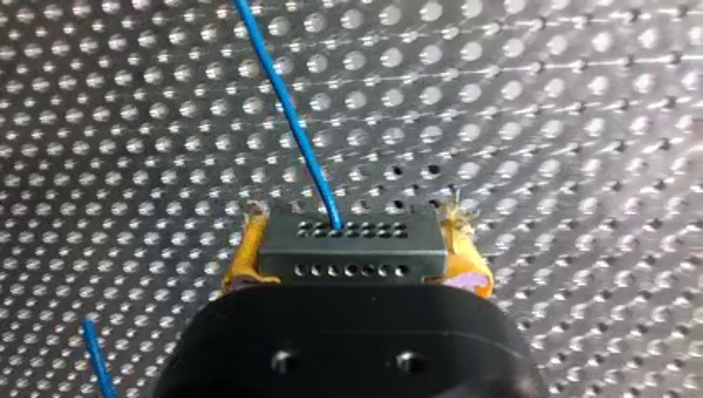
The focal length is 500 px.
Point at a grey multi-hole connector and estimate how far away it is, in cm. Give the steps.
Position in the image: (387, 249)
Opposite edges: (261, 246), (443, 246)
Apparent span = 443 - 261 = 182 px
Physical span ≈ 4.5 cm
Depth = focal length · physical span / apparent span = 500 · 4.5 / 182 = 12.4 cm
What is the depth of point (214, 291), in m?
0.322
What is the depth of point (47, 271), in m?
0.349
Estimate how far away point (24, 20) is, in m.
0.297
